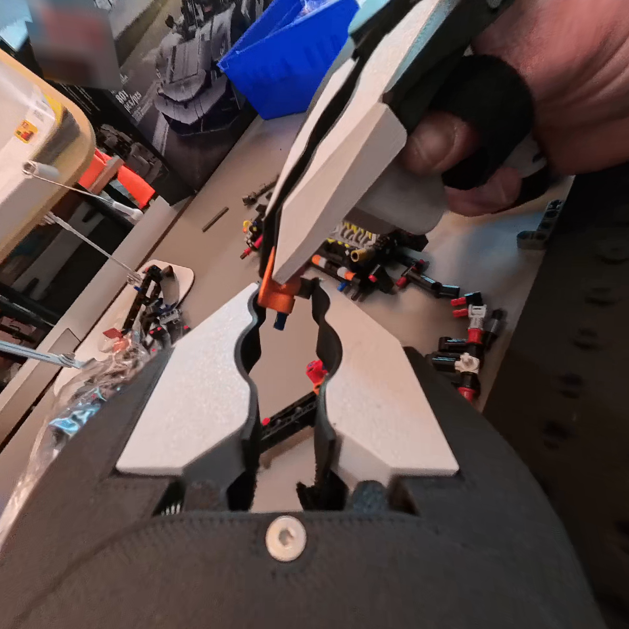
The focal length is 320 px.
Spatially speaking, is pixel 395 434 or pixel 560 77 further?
pixel 560 77

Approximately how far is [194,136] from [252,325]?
53.7 cm

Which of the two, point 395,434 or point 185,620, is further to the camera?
point 395,434

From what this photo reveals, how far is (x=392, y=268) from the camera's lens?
0.24 m

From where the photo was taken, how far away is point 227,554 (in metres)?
0.05

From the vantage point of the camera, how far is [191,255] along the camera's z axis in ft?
1.37

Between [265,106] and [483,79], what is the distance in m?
0.50

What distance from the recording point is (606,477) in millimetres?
117

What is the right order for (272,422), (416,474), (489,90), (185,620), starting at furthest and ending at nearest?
1. (272,422)
2. (489,90)
3. (416,474)
4. (185,620)

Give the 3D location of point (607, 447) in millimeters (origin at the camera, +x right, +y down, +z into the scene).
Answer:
(101, 47, 121)

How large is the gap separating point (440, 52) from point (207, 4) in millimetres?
593

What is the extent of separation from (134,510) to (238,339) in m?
0.05

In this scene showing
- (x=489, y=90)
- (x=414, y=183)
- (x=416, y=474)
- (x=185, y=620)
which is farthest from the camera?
(x=414, y=183)

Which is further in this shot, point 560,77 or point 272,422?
point 272,422

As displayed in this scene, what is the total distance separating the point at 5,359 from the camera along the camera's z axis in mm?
1652

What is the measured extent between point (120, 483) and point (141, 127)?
548 millimetres

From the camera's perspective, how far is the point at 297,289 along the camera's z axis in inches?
4.97

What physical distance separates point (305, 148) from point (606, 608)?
17.9 cm

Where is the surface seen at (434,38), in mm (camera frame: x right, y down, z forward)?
(32, -76, 92)

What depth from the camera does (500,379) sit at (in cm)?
15.1

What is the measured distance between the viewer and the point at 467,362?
163 mm

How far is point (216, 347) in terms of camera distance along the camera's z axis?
3.60 inches

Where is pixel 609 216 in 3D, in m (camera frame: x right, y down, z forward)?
(0.139, -0.047, 0.166)
